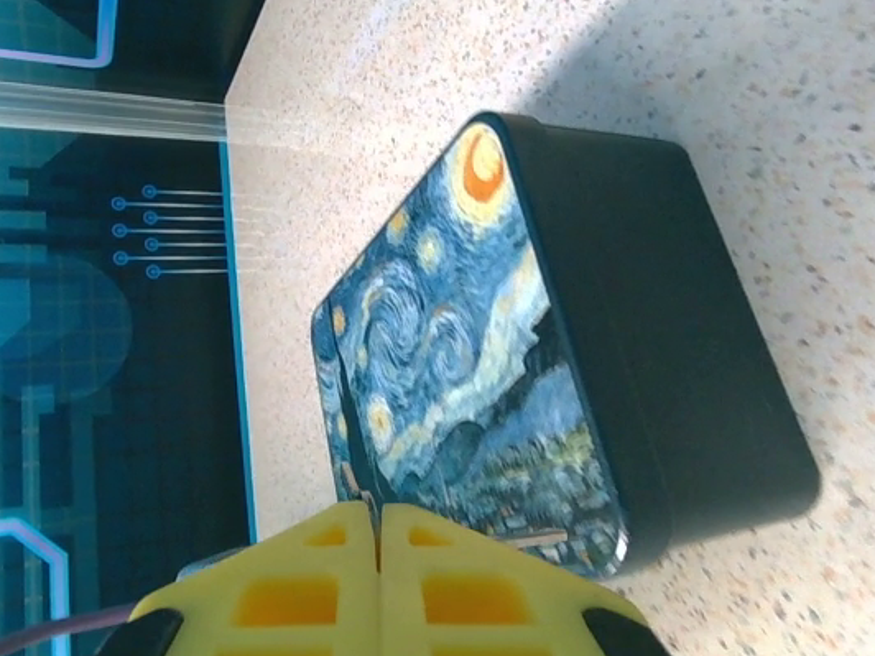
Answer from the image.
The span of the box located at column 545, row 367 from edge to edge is 12.6 centimetres.
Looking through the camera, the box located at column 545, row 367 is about 16.2 centimetres away.
